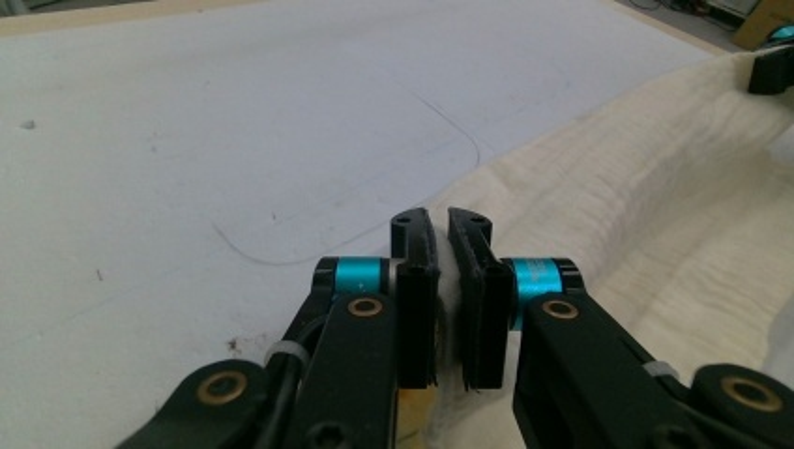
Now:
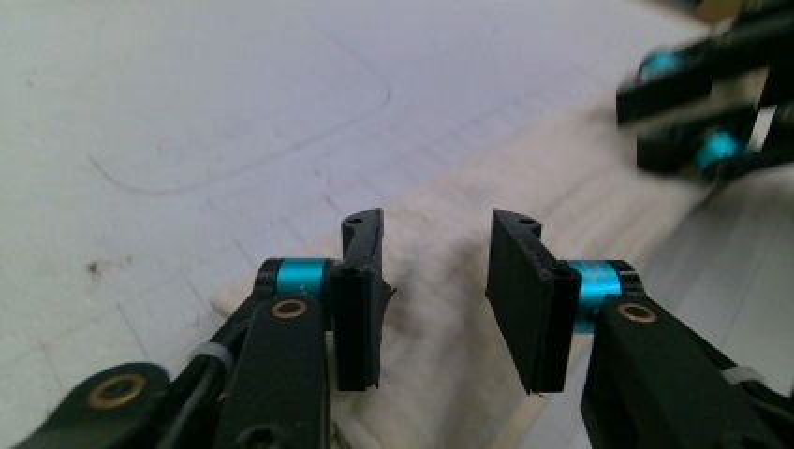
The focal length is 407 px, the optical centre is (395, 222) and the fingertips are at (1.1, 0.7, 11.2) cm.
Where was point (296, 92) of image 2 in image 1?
[391, 154]
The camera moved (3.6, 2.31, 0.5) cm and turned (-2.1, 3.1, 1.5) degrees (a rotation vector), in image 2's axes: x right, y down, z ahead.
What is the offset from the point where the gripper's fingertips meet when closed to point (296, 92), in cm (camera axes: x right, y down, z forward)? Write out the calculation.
Match in image 1: (391, 154)
Lens distortion: small
Corrected for the turn = (391, 154) rotated by (2.1, -3.1, -1.5) degrees = (367, 139)
Parallax in x = 367 - 296 = 71 px
Pixels from centre = 367 - 395 = -28 px
Depth = (focal length * move right - pixels from centre * move ahead) / parallax = (407 * 3.6 - (-28) * 0.5) / 71 = (1465.2 - (-14)) / 71 = 1479.2 / 71 = 20.8 cm
Right of the camera = (x - centre x) * depth / focal length = (296 - 395) * 20.8 / 407 = -5.1 cm
Down from the camera = (y - centre y) * depth / focal length = (92 - 222) * 20.8 / 407 = -6.6 cm
From the fingertips = (right, down, depth) - fingertips = (-5.1, -6.6, 20.8) - (1.1, 0.7, 11.2) = (-6.2, -7.3, 9.6) cm
Between the fingers? no
